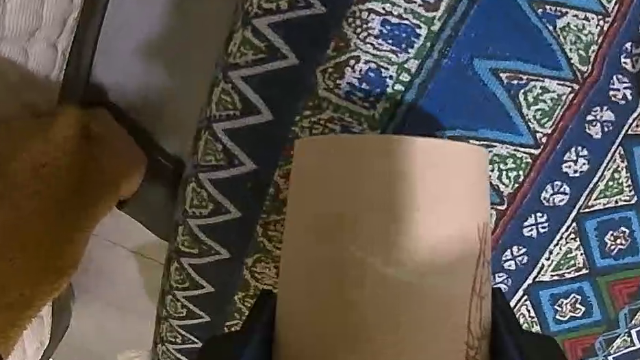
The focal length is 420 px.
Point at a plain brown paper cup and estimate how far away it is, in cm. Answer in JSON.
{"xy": [382, 323], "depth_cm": 8.3}
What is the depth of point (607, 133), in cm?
12.2
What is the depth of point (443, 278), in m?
0.086
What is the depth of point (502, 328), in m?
0.094
